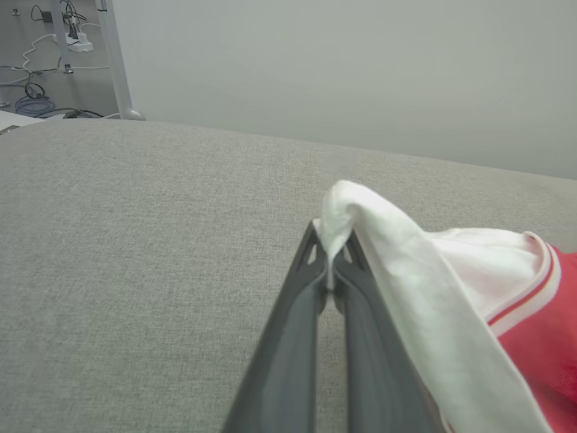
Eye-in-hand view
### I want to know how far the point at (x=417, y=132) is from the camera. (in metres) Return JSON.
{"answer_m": 0.615}

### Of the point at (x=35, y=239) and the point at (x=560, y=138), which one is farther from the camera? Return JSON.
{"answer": "point at (x=560, y=138)"}

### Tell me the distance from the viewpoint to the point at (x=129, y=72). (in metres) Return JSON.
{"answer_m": 0.580}

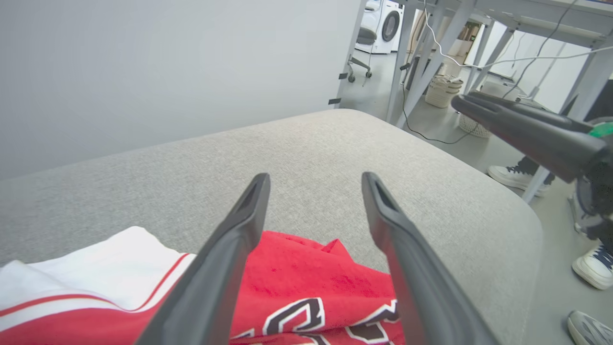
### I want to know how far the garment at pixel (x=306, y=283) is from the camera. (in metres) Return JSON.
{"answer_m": 0.183}

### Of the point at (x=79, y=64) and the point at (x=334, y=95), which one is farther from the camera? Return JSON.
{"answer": "point at (x=334, y=95)"}

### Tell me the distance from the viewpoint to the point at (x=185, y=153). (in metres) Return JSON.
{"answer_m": 0.347}

